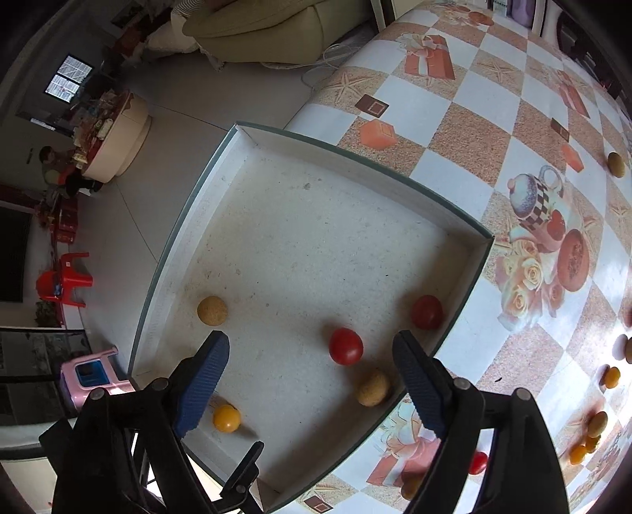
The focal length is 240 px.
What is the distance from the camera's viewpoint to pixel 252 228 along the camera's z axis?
0.20 meters

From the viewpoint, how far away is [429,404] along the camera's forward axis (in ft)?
0.22

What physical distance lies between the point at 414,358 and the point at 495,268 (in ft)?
0.35

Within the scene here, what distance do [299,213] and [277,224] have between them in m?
0.02

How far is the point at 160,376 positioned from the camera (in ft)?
0.73

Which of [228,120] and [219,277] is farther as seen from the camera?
[228,120]

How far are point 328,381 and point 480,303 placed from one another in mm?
122

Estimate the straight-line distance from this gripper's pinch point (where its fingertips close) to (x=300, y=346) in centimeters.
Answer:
4.8

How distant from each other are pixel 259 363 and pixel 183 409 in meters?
0.12

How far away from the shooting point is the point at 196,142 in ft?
3.60

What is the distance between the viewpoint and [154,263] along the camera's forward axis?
1104 mm

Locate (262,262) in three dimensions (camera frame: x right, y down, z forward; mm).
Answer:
(-37, -6, 188)

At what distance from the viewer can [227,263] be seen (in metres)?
0.20

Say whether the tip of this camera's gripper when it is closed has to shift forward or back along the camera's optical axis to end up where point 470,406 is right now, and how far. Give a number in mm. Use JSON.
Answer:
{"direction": "back", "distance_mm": 74}

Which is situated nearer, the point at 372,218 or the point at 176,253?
the point at 372,218

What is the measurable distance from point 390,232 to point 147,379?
29.8 cm

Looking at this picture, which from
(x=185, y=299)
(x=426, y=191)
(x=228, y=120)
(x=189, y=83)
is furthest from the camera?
(x=189, y=83)

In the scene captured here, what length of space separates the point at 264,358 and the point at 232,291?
61 mm

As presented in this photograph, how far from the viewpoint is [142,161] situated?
132.1 centimetres

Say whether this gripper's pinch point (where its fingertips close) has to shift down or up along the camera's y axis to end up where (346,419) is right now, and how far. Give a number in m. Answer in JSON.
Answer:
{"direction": "down", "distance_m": 0.075}

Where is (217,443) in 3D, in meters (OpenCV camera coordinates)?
(-0.095, 0.180, 0.191)

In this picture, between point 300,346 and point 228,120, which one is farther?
point 228,120

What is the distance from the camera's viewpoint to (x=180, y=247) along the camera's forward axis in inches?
7.79

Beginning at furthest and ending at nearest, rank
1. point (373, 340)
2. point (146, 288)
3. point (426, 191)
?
point (146, 288) > point (373, 340) > point (426, 191)

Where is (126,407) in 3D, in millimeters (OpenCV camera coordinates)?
(-62, 47, 54)

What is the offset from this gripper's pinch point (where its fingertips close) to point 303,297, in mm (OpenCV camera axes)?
(-6, -16, 46)

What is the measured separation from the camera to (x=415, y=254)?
6.05 inches
